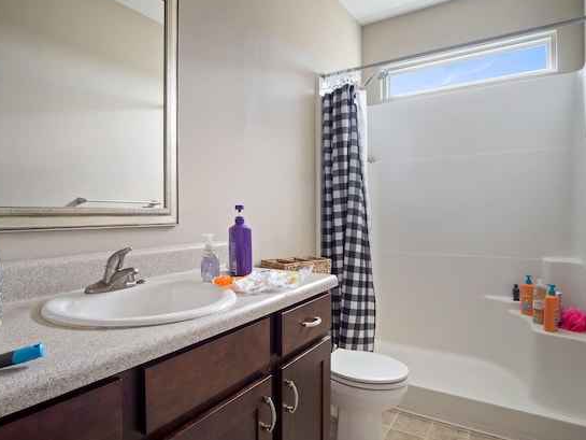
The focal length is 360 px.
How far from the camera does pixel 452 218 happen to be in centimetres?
260

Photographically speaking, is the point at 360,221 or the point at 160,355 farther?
the point at 360,221

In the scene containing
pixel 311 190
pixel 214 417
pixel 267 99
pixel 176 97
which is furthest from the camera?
pixel 311 190

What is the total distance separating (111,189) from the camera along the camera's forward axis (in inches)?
45.9

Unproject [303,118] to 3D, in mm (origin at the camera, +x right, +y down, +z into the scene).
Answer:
(64, -619, 2213)

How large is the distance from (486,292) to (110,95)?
8.19ft

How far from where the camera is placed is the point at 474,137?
8.31ft

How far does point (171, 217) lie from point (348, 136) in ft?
4.17

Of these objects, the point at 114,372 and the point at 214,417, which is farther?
the point at 214,417

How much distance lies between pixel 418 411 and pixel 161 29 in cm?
232

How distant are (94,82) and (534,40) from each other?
2.79m

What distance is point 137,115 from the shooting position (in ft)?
4.07

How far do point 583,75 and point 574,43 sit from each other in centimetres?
34

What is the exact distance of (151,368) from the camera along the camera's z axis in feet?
2.16

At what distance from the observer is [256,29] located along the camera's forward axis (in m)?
1.79

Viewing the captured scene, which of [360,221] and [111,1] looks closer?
[111,1]

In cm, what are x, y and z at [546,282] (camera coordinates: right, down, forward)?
(157, 39, 230)

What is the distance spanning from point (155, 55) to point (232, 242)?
2.42ft

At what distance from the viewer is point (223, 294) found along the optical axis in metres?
0.99

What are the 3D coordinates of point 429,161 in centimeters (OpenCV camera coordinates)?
(99, -42, 267)

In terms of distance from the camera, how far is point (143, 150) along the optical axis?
4.13 ft

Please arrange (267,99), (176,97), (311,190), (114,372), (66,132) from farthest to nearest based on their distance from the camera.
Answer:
(311,190) → (267,99) → (176,97) → (66,132) → (114,372)

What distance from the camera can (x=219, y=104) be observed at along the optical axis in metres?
1.56
